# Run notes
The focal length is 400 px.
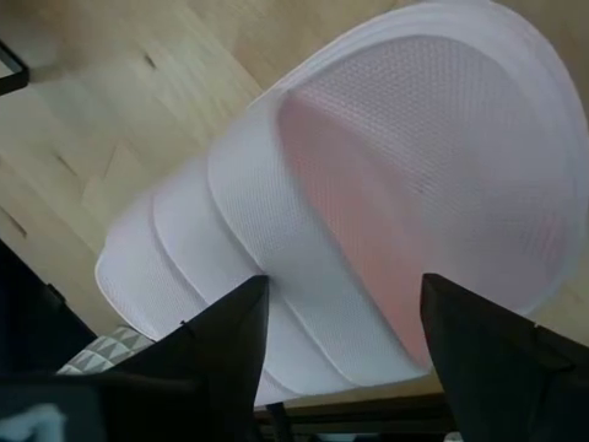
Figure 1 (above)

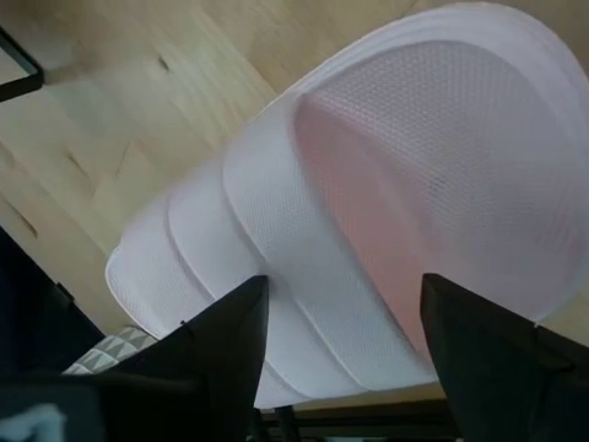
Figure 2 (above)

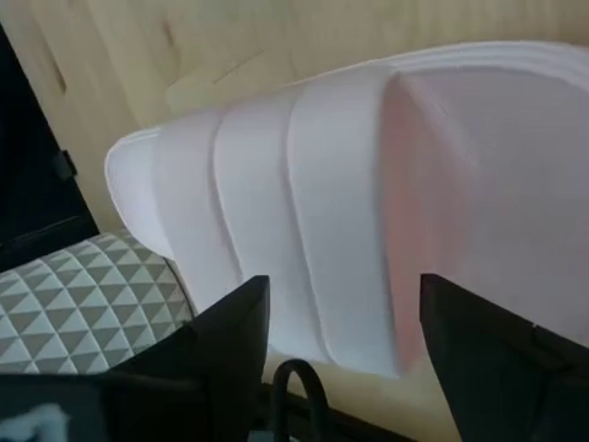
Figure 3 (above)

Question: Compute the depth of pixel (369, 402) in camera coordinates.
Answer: Looks like 8.2 inches.

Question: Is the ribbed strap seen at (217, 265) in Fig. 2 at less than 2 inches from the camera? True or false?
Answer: False

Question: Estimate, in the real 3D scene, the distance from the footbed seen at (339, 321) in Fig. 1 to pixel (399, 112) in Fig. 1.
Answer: About 2.4 inches.

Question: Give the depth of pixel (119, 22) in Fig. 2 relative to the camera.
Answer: The camera is 6.6 inches from pixel (119, 22) in Fig. 2.

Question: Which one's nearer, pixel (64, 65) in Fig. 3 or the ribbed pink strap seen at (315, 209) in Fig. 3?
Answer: The ribbed pink strap seen at (315, 209) in Fig. 3 is in front.

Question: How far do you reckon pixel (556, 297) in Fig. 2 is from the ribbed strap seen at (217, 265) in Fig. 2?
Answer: roughly 4.0 inches

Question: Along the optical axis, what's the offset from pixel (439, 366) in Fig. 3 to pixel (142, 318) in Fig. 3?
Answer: Estimated 8.0 inches.

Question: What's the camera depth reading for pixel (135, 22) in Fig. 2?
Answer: Close to 6.4 inches.

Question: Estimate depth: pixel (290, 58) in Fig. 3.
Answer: Roughly 6.2 inches.

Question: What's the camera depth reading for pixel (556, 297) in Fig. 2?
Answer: The depth is 4.4 inches.

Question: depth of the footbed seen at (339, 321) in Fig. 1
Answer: Roughly 4.7 inches.

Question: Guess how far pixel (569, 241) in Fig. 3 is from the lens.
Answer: Depth: 4.1 inches.

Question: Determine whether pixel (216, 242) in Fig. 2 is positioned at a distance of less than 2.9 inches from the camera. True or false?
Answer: False

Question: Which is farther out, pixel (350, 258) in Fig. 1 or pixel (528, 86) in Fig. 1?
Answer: Farther: pixel (350, 258) in Fig. 1

